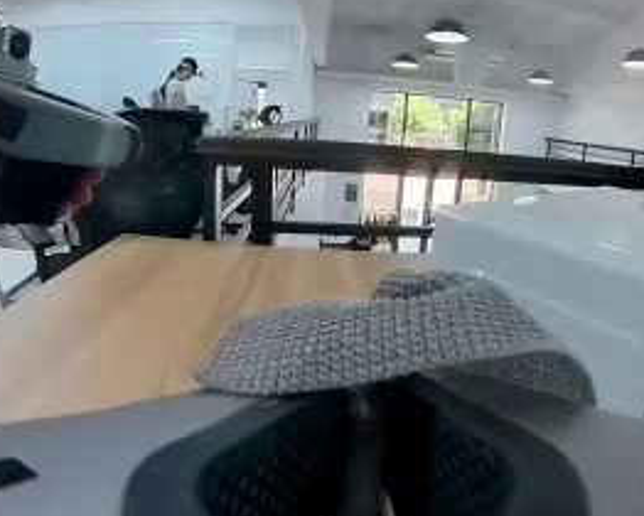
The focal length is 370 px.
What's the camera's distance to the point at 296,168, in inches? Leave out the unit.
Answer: 39.0
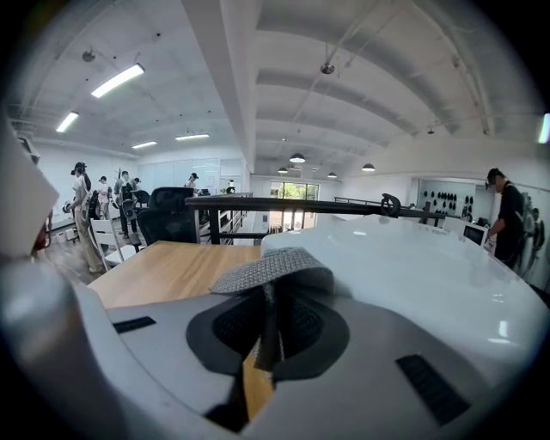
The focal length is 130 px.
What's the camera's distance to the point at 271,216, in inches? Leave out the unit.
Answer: 209.9
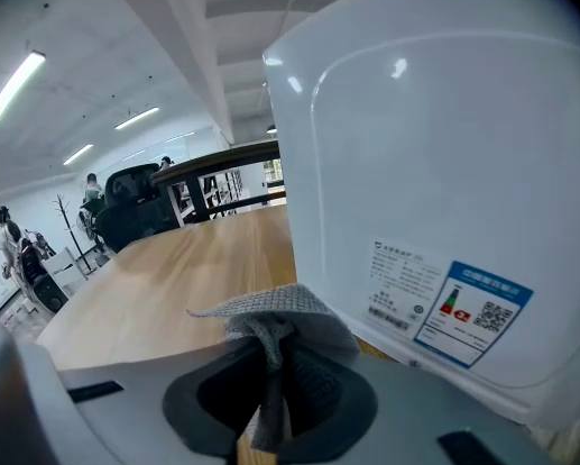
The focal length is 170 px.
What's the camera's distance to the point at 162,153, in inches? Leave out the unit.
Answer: 159.7
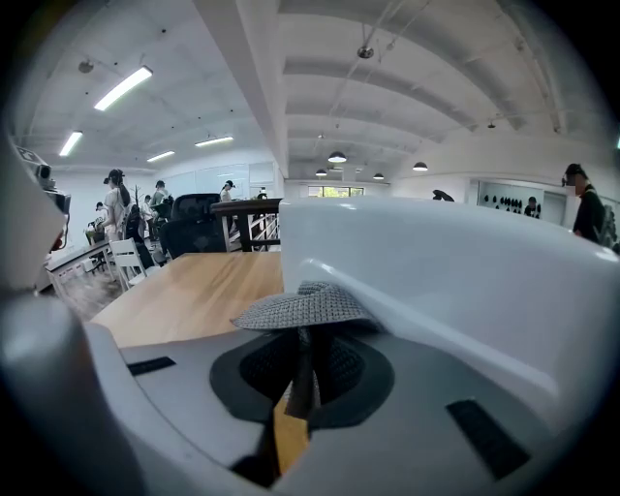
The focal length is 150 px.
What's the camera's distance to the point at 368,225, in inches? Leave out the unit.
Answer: 2.6
